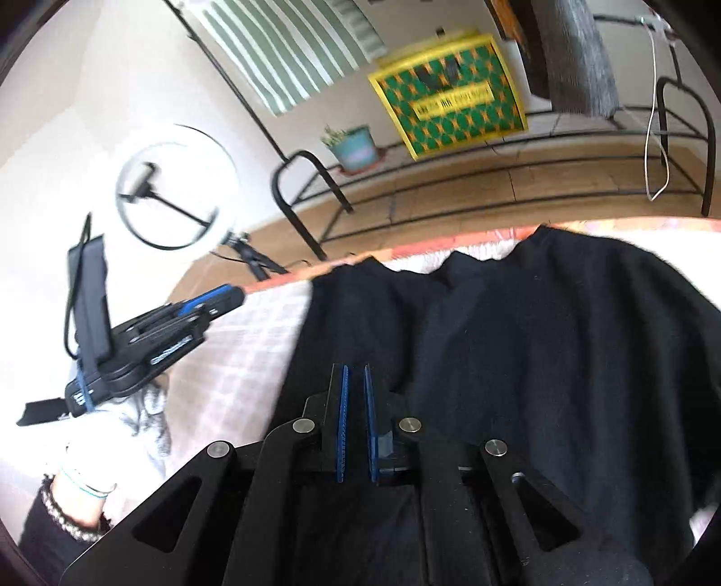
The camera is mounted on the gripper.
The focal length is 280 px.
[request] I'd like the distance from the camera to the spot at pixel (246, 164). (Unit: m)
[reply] 1.411 m
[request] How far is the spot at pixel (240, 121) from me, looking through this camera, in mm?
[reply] 1163 mm
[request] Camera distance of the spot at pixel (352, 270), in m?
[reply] 0.316 m
